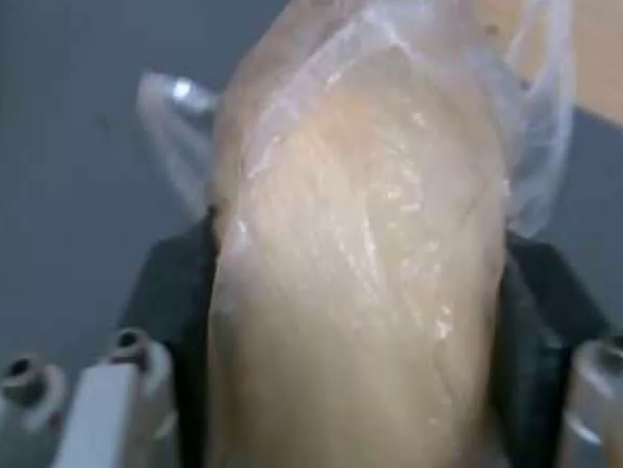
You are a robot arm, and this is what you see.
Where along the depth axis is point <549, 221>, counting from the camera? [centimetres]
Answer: 16.4
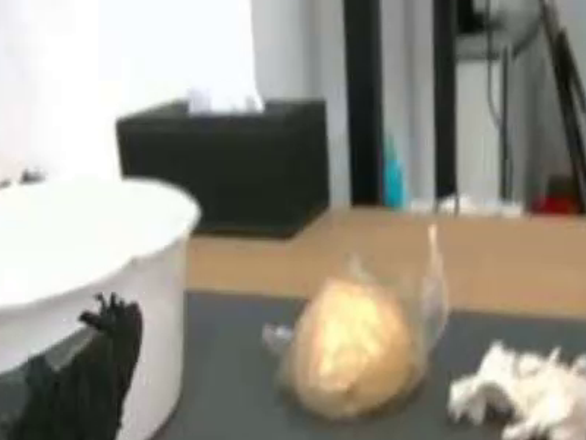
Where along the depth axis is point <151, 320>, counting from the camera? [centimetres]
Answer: 41.3
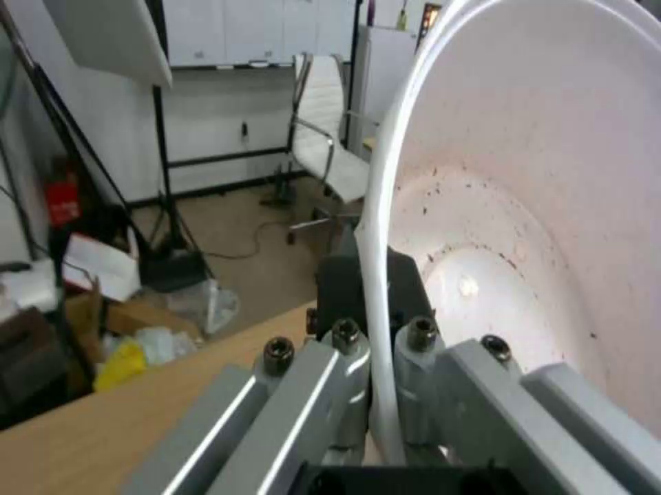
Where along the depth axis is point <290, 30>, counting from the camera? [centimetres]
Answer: 262.0
